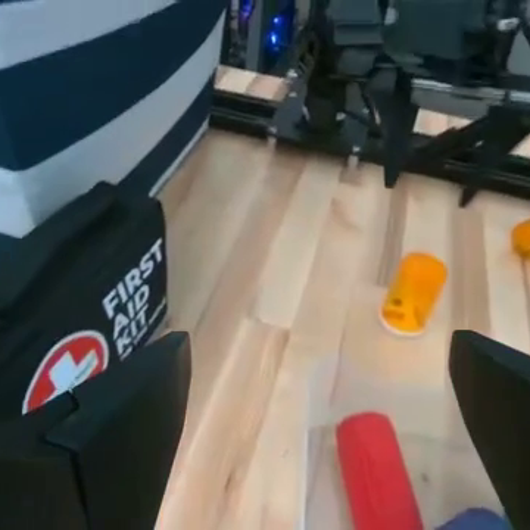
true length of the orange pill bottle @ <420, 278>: 7.6 cm
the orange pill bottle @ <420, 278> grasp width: 4.3 cm
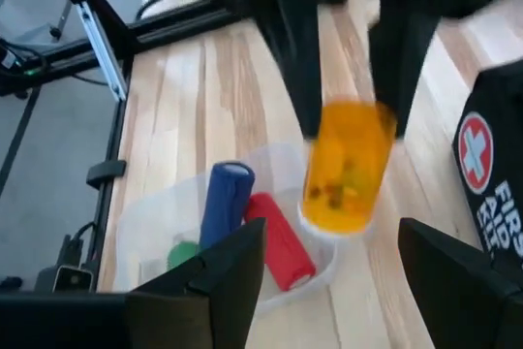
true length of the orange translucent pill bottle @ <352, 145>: 6.4 cm
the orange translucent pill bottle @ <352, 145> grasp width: 3.4 cm
